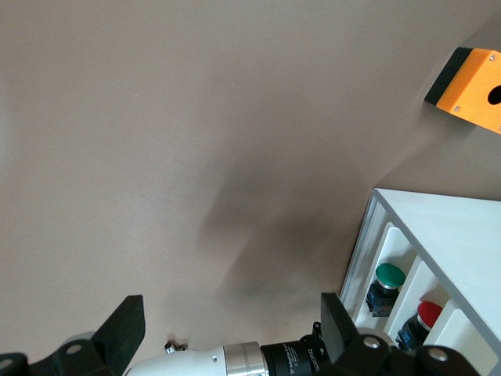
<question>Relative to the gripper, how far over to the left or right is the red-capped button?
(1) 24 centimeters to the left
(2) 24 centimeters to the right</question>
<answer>2</answer>
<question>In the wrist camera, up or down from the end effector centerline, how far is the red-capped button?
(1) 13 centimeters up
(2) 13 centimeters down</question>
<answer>2</answer>
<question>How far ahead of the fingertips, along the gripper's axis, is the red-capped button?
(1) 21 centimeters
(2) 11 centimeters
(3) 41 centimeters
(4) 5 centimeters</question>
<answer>1</answer>
